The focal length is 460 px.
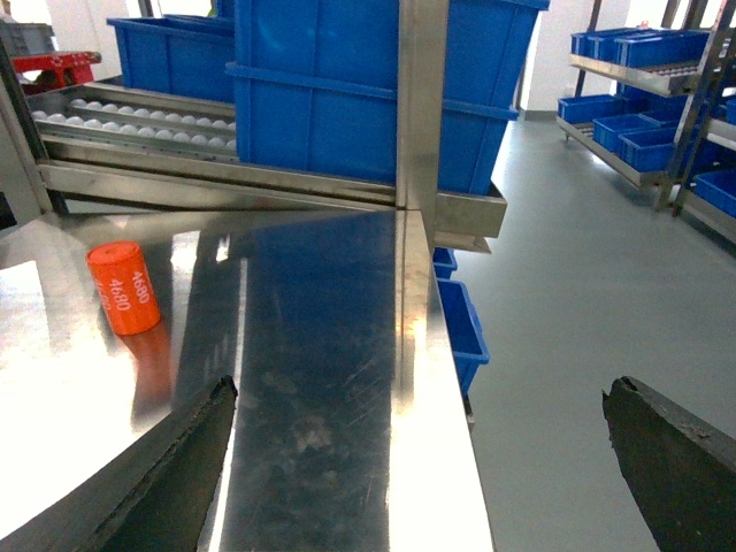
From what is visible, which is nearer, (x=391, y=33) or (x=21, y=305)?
(x=21, y=305)

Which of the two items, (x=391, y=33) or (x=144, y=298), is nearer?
(x=144, y=298)

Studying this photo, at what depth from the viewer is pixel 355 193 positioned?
30.52 inches

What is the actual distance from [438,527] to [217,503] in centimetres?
14.2

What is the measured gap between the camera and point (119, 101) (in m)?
1.122

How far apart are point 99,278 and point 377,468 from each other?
1.008 ft

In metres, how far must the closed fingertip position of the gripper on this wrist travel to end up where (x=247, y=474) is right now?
0.259

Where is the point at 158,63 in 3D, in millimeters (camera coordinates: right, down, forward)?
(-548, -561, 1145)

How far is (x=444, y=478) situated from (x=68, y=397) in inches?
12.21

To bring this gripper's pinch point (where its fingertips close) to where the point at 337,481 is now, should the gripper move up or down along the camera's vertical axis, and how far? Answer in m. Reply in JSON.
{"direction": "down", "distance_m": 0.109}

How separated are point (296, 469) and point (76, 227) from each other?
0.588 meters

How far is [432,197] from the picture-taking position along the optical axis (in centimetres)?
73.4

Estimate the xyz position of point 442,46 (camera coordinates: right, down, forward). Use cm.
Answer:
(8.9, -32.6, 62.0)

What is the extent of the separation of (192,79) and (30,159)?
1.871 feet

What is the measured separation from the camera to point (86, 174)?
28.46 inches

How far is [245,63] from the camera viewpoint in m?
0.731

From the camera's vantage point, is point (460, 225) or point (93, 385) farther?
point (460, 225)

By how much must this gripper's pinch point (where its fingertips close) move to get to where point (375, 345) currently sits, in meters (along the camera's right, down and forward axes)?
(-0.010, 0.034, 0.343)

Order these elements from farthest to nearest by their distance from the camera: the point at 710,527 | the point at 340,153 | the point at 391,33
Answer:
the point at 340,153 > the point at 391,33 > the point at 710,527

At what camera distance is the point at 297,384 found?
395 millimetres

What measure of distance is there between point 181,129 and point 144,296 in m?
0.709

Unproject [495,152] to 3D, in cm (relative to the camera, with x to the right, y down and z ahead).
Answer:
(20.1, -22.8, 77.8)

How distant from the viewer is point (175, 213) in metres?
0.735

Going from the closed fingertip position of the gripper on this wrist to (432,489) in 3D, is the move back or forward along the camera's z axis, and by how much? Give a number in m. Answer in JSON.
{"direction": "forward", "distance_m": 0.205}

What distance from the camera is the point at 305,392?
0.386m

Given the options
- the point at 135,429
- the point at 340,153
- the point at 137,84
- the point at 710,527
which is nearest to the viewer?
the point at 710,527

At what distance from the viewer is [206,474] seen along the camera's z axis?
89 millimetres
